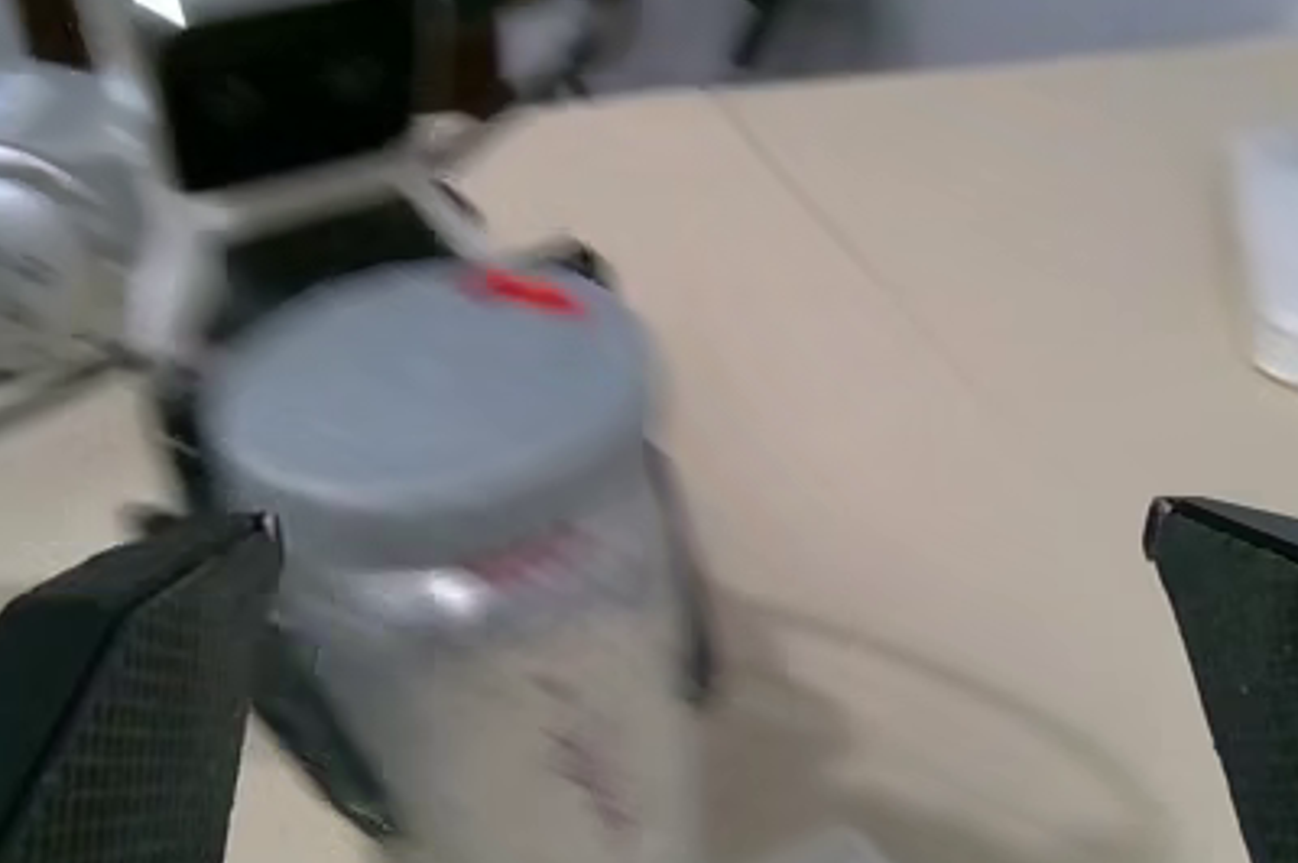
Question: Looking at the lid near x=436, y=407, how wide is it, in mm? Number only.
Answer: 51

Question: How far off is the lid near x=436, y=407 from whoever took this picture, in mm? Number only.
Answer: 147

